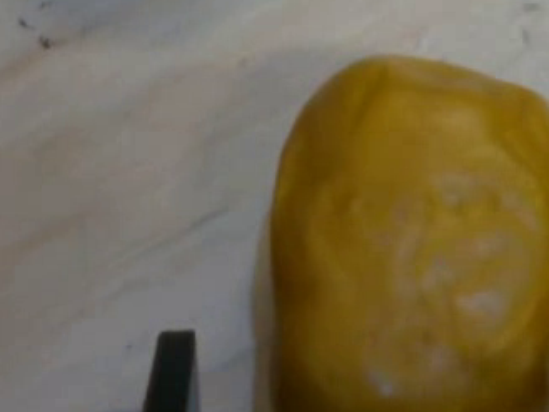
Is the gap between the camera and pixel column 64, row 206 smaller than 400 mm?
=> Yes
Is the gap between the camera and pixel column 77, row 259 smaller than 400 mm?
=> Yes
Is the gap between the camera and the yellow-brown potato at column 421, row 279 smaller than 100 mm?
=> No
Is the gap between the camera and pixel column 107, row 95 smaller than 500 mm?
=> Yes
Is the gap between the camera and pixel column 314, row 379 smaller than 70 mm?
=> No
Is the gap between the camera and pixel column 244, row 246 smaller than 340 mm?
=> Yes
